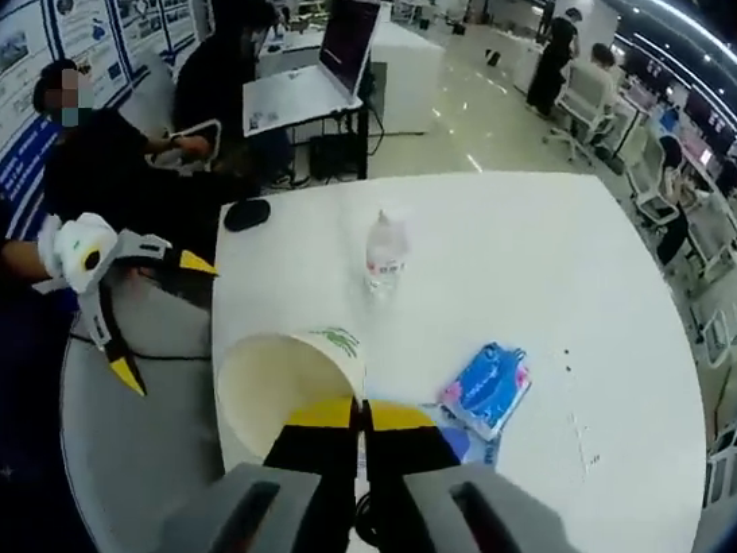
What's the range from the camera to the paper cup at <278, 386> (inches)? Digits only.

4.4

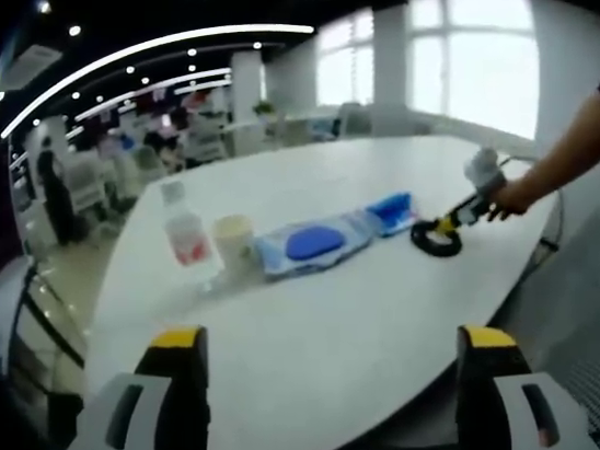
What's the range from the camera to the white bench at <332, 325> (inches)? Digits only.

10.6

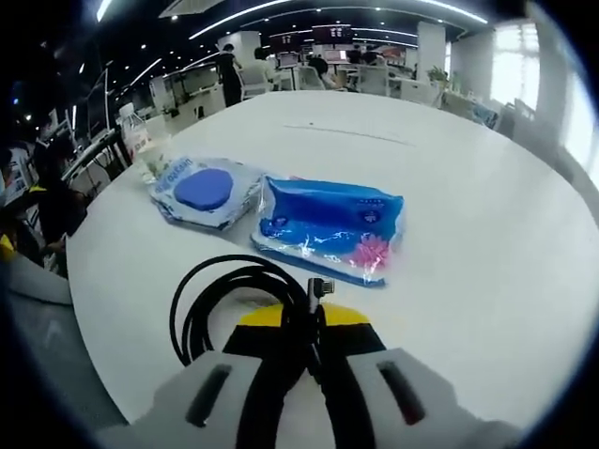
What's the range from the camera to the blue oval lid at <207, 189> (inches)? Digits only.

9.8

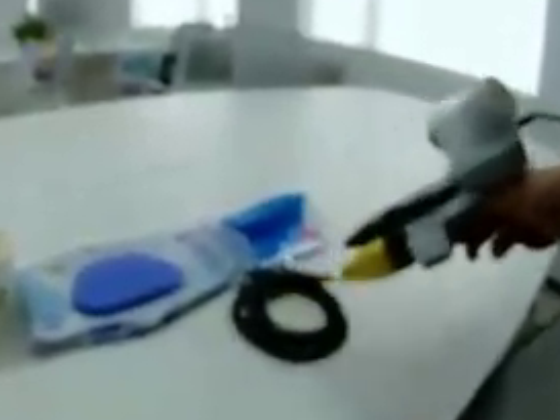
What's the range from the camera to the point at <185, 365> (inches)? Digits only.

12.5

